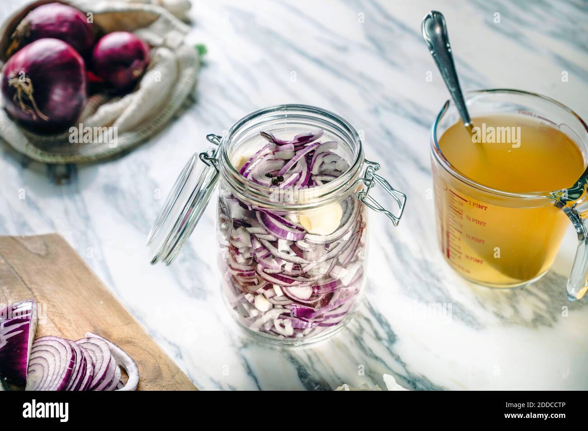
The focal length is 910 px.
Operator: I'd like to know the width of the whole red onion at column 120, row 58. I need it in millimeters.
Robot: 48 mm.
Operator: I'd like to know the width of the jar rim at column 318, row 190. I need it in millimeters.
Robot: 90 mm.
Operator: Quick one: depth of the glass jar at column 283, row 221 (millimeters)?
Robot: 574 mm.
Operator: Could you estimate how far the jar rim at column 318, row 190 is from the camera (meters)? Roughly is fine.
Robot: 0.56 m.
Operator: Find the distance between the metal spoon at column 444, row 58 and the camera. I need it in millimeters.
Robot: 664 mm.
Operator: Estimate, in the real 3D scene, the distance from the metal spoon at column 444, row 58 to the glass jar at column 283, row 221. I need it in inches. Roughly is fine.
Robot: 7 in.
